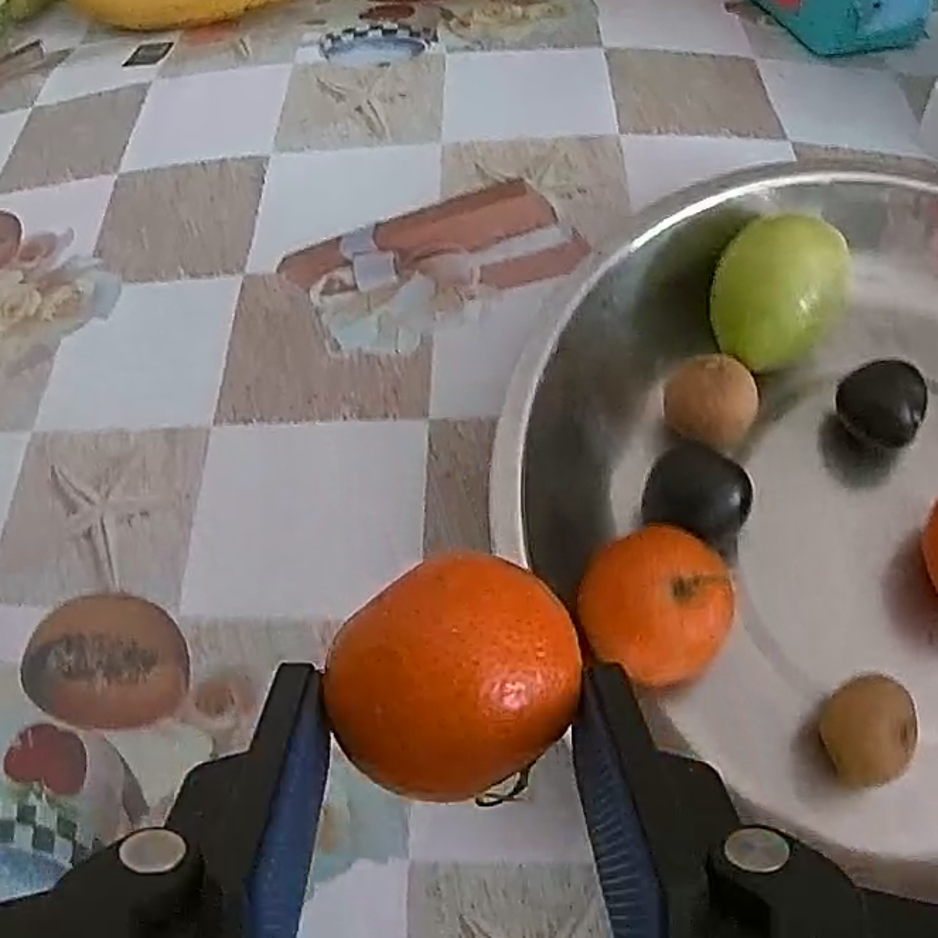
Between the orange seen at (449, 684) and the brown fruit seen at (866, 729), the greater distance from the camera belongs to the brown fruit.
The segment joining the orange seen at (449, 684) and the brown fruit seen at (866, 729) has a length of 12.1 cm.
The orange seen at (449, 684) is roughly 3.5 cm across.
